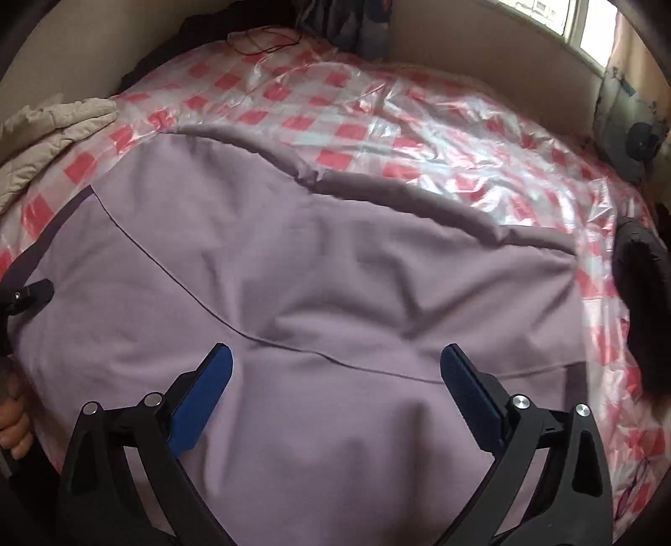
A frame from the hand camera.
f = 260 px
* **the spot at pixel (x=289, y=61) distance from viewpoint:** 0.54 m.
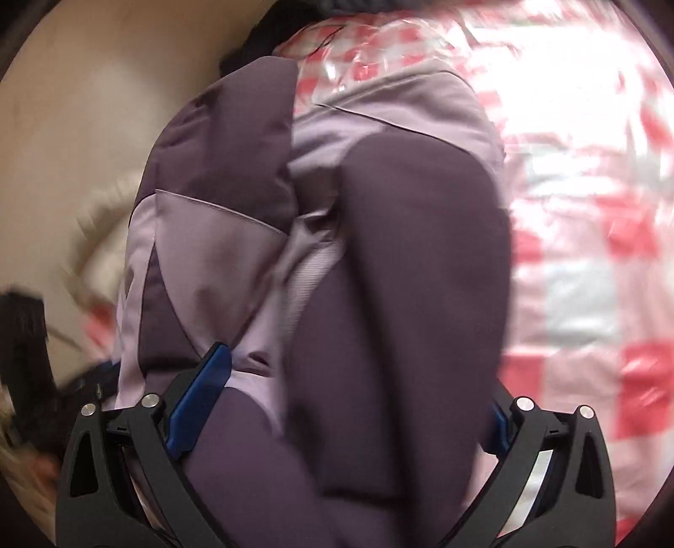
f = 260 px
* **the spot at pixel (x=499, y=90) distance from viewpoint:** 0.20 m.
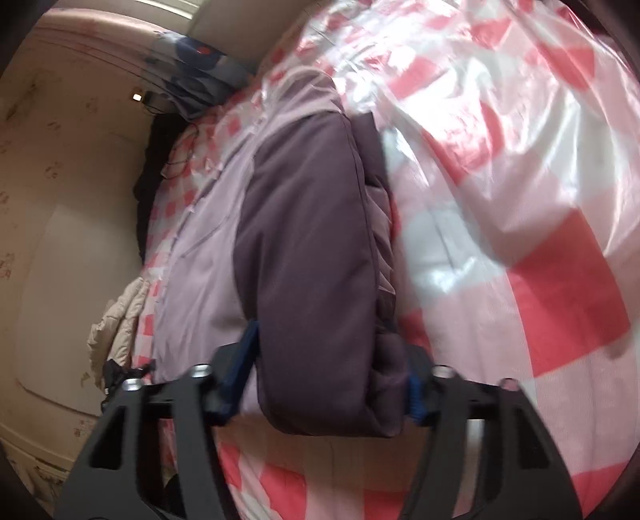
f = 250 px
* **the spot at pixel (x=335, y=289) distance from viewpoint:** 0.09 m.
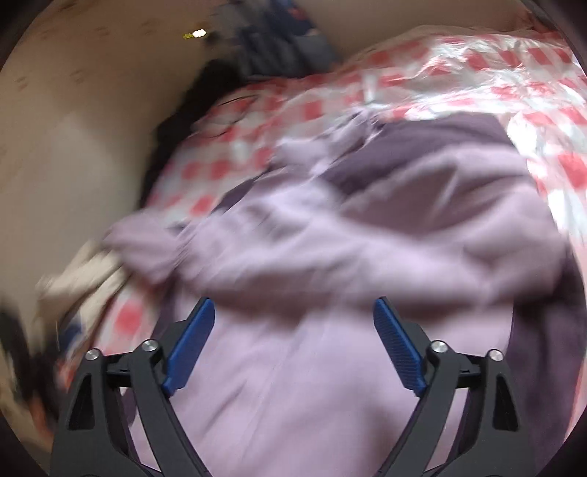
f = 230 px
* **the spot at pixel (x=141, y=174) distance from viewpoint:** 0.70 m.
